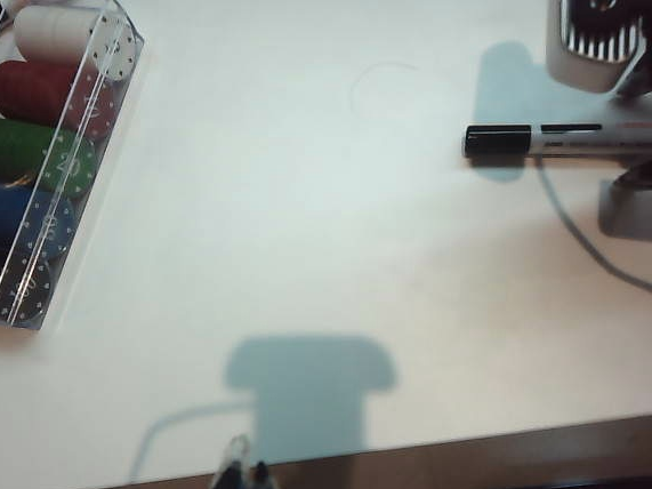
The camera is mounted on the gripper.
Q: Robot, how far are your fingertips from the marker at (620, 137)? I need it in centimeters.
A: 25.1
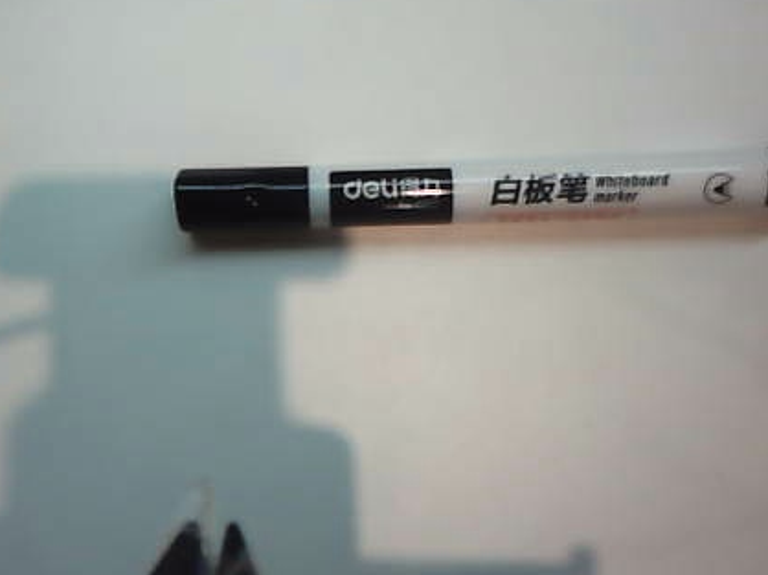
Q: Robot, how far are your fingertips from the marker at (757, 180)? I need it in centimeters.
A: 15.1
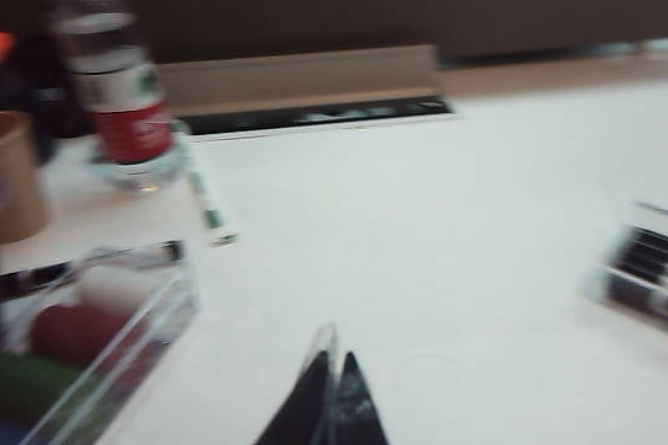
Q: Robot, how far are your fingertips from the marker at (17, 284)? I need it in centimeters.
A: 41.1
